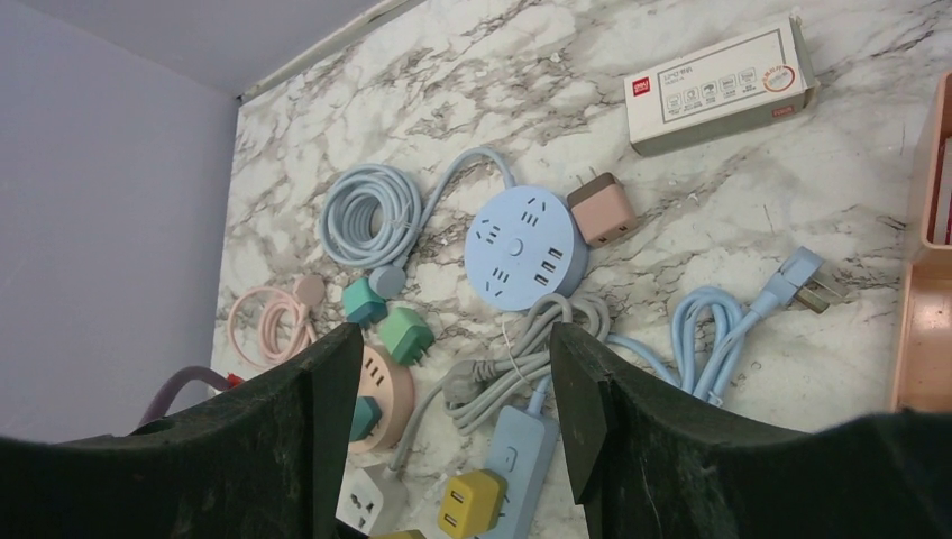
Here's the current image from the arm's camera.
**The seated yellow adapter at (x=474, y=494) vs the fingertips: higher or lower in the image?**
lower

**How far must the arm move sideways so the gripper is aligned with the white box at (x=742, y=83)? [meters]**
0.184 m to the right

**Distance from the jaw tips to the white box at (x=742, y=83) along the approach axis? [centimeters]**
21.8 cm

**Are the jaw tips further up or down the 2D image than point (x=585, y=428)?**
up

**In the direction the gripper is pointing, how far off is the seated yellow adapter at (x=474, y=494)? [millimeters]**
19 mm

